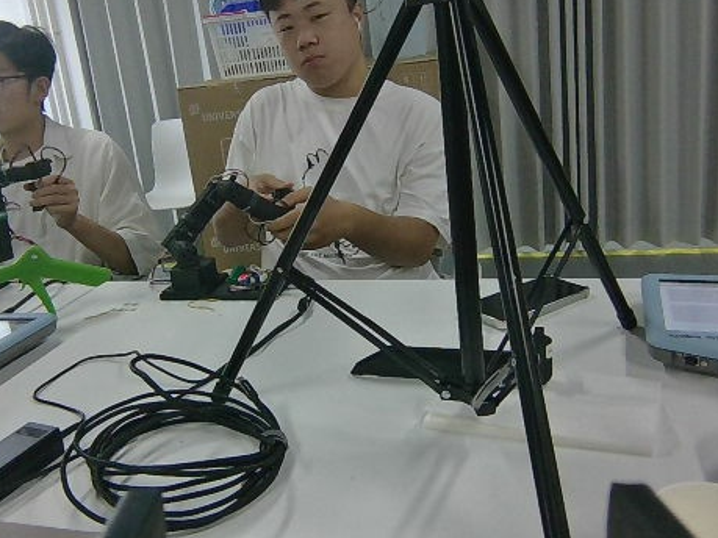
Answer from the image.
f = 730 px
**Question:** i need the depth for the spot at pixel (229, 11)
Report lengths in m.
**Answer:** approximately 2.595 m

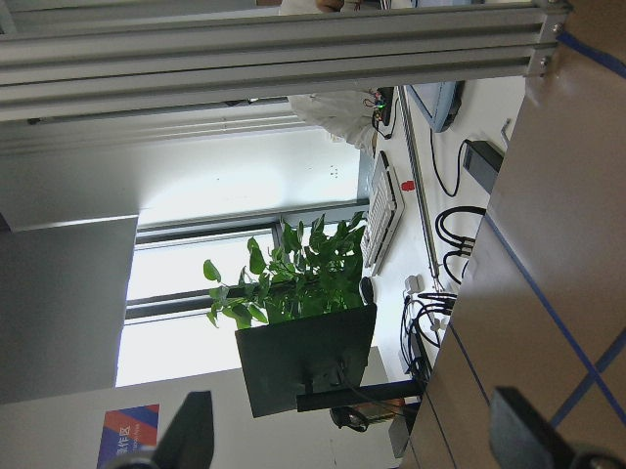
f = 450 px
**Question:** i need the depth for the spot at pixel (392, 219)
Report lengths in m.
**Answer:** approximately 1.203 m

